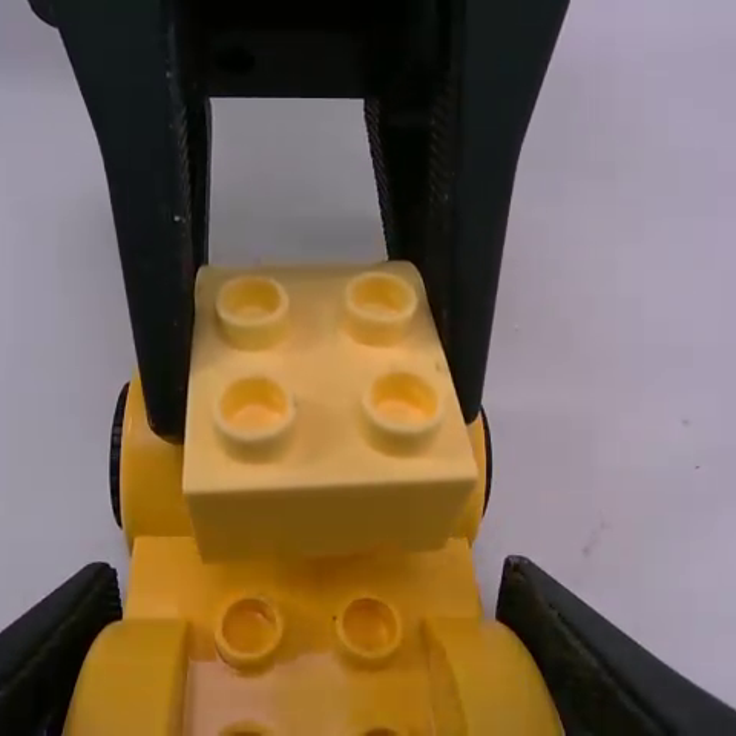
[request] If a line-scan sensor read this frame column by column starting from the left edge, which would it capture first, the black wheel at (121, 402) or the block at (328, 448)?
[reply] The black wheel
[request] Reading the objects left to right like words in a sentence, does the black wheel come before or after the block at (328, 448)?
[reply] Before
